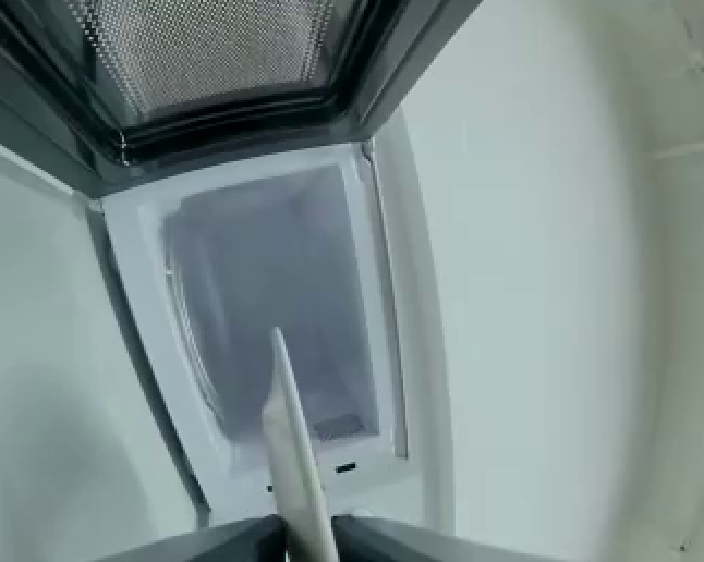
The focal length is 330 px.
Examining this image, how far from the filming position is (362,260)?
0.31m

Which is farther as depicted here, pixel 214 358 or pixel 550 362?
pixel 550 362

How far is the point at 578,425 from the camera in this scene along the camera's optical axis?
52.44 inches

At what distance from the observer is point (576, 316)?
1.26 metres

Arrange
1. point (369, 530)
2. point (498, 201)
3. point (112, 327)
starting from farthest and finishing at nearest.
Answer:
1. point (498, 201)
2. point (112, 327)
3. point (369, 530)

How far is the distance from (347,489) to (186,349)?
22.4cm

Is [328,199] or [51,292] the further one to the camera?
[328,199]

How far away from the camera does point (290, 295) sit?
546mm

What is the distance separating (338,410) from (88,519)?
0.31 meters

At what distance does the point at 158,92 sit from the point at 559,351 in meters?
1.48

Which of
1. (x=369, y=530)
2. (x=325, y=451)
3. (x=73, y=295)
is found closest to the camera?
(x=369, y=530)

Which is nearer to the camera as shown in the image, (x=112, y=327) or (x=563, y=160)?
(x=112, y=327)

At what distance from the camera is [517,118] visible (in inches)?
44.44

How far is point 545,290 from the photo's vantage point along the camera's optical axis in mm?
1188

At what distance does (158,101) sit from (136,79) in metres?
0.03

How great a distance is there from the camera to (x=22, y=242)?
0.14 m

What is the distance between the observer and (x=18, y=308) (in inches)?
4.90

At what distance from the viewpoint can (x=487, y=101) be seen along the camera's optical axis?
1.08 meters

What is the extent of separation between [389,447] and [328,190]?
0.28 m

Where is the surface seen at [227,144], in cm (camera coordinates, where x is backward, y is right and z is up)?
(-22.5, -8.5, 10.1)

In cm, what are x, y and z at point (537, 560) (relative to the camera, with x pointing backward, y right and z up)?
(-5.6, 4.8, -6.2)

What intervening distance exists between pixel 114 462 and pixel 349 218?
0.905 feet

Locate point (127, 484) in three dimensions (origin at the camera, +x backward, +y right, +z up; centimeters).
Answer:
(-17.5, -16.4, -14.4)
